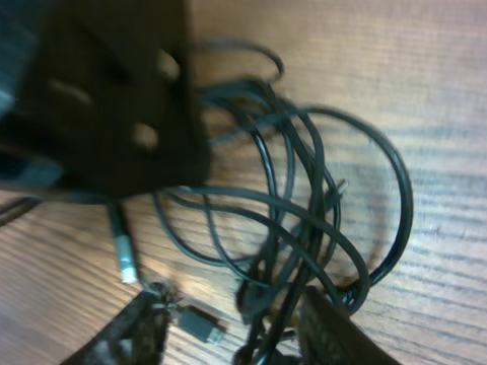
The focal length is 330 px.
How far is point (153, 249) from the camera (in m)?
0.21
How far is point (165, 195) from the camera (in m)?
0.21
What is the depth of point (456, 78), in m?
0.18
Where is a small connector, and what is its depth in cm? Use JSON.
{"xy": [196, 322], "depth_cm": 18.7}
